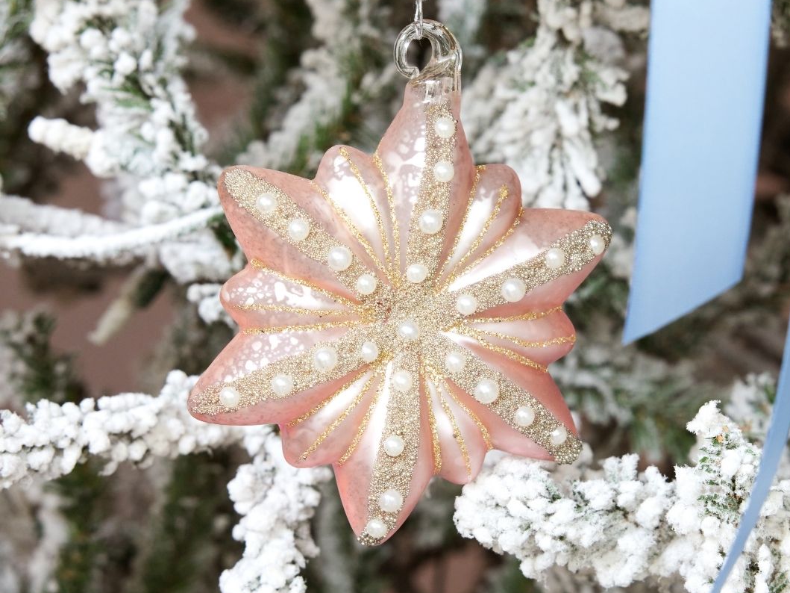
Say the depth of the glass ornament loop at 439,50. Use millimetres. ~300mm
How long is it, the glass snowflake ornament at 400,308? Use millimetres. ~100mm
Looking at the glass snowflake ornament at 400,308, how wide is it? Use millimetres. ~68mm
What depth would a depth sensor at the camera report for the glass snowflake ornament at 400,308? Use millimetres. ~293mm
